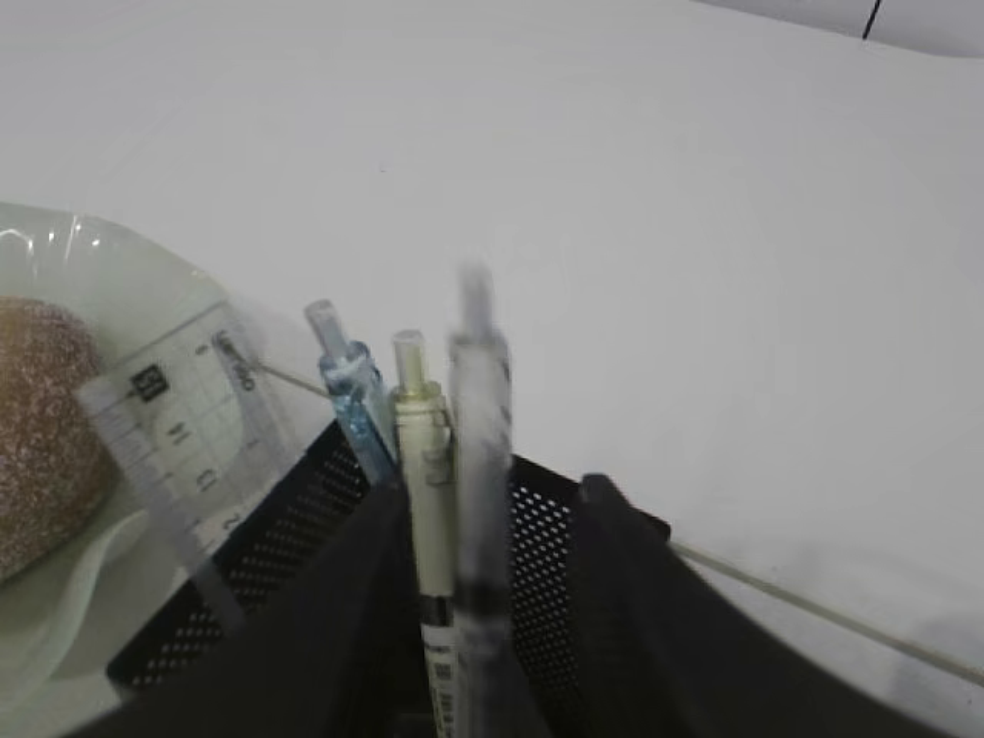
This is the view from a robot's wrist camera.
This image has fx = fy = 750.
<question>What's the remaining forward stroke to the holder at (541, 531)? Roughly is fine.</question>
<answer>0.03m ahead.</answer>
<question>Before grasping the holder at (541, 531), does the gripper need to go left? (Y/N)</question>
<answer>N.</answer>
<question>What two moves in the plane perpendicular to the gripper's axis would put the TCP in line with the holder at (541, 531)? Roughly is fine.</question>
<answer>Shift 0.01m to the right and 0.03m down.</answer>
